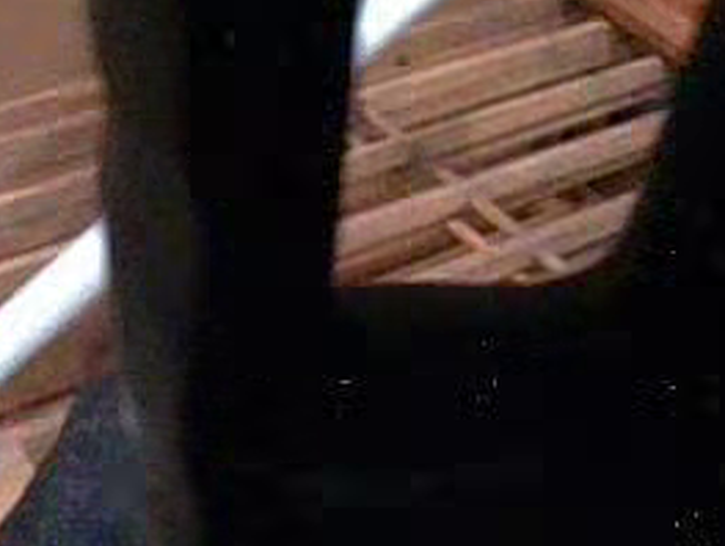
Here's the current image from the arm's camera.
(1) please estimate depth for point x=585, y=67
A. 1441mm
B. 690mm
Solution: B. 690mm
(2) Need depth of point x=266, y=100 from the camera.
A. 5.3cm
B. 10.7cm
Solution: A. 5.3cm
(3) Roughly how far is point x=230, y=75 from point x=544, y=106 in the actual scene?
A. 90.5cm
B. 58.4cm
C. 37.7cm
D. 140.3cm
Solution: B. 58.4cm
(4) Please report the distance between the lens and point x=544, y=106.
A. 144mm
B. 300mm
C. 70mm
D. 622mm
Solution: D. 622mm
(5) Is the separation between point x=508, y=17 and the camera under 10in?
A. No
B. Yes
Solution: A. No
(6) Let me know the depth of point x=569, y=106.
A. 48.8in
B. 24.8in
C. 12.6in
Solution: B. 24.8in
